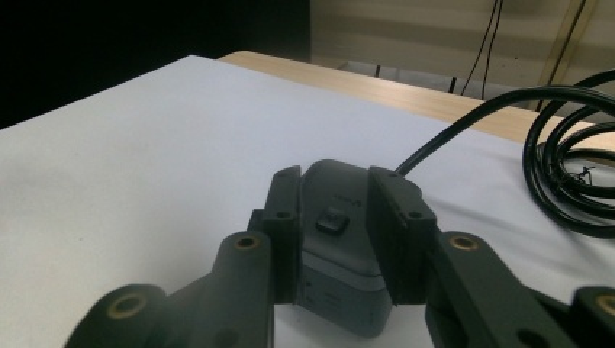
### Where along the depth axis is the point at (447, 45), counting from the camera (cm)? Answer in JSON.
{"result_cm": 123.9}

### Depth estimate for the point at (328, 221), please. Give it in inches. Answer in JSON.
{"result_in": 5.4}

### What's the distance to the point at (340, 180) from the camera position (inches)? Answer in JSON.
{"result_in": 6.3}

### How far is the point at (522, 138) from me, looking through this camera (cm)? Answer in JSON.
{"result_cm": 28.3}

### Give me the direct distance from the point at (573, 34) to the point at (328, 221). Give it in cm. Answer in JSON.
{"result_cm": 130.7}

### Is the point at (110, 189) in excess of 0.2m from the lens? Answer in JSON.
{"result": true}

